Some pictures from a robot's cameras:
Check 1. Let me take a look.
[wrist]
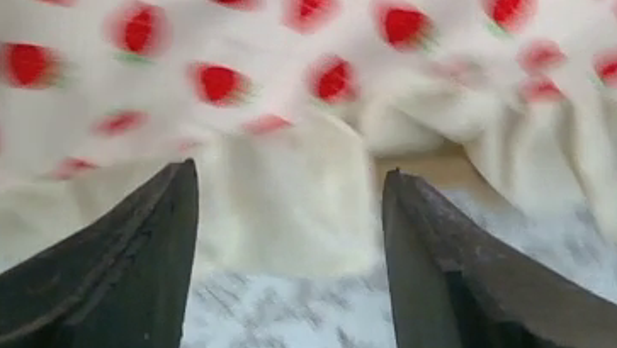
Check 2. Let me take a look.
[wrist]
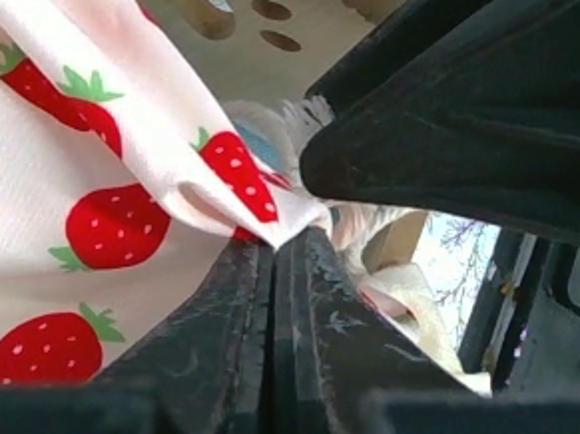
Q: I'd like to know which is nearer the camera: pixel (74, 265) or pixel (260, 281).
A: pixel (260, 281)
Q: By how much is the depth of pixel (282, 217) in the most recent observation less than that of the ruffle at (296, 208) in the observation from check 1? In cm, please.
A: 14.4 cm
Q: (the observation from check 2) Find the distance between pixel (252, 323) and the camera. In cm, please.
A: 9.6 cm
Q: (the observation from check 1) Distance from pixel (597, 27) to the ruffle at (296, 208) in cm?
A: 13.1 cm
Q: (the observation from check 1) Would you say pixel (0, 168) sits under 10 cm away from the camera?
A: nope
